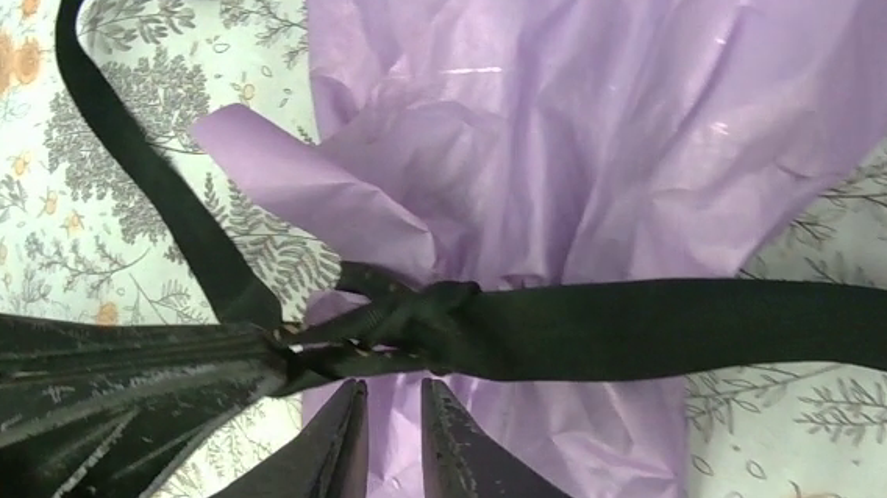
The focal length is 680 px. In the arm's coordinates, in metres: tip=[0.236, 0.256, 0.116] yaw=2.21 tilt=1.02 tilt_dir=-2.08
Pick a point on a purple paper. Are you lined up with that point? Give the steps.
Purple paper: pixel (603, 92)
Going straight down, the gripper lands at: (479, 380)
Error right in the image ≈ 0.028 m
Error up in the image ≈ 0.079 m
Image right, in the arm's axes = (cos(yaw), sin(yaw)) = (cos(2.21), sin(2.21)) = (-0.597, 0.803)
Image up, in the arm's axes = (-sin(yaw), cos(yaw)) = (-0.803, -0.597)
Move = error right × image right + error up × image up = 0.028 × (-0.597, 0.803) + 0.079 × (-0.803, -0.597) = (-0.080, -0.025) m
Goal = tip + move = (0.236, 0.256) + (-0.080, -0.025) = (0.156, 0.231) m
Length of the move = √((-0.080)² + (-0.025)²) = 0.084 m
Lined up (within 0.02 m)? 0.084 ≥ 0.02, so no
